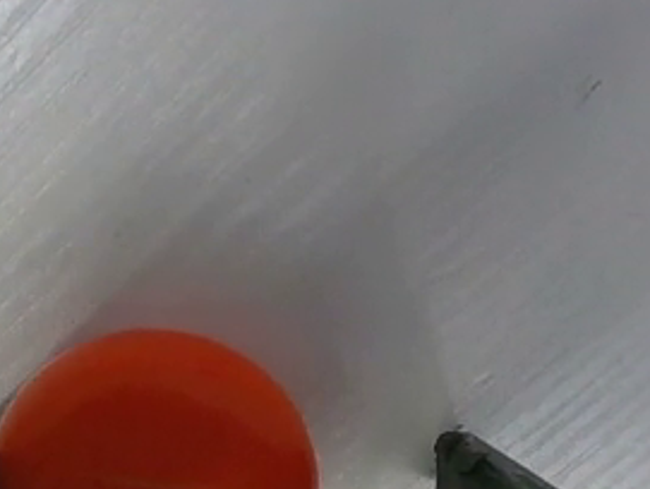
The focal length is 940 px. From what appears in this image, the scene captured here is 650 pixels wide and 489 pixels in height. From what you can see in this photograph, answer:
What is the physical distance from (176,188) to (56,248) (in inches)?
0.79

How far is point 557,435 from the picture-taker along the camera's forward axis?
15.2 centimetres

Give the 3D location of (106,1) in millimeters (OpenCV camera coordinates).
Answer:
(-30, -33, 128)

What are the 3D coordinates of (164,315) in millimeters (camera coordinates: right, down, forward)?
(-24, 11, 140)

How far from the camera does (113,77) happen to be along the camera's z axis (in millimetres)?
131

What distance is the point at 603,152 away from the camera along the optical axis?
140 mm

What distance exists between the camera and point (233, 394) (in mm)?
129

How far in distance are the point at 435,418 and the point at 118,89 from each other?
70mm

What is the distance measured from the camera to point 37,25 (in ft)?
0.421

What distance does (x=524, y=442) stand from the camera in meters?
0.151

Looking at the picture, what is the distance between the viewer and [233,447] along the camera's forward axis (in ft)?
0.418

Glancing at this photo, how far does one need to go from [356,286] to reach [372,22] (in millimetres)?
38

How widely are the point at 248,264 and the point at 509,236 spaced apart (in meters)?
0.039

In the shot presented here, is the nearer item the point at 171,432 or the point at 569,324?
the point at 171,432

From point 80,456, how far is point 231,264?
0.036 m

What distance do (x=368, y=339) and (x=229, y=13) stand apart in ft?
0.170

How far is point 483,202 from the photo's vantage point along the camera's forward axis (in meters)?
0.141

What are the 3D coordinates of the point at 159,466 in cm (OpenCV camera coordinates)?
(-2.3, 3.1, 12.6)

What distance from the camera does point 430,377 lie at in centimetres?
14.7
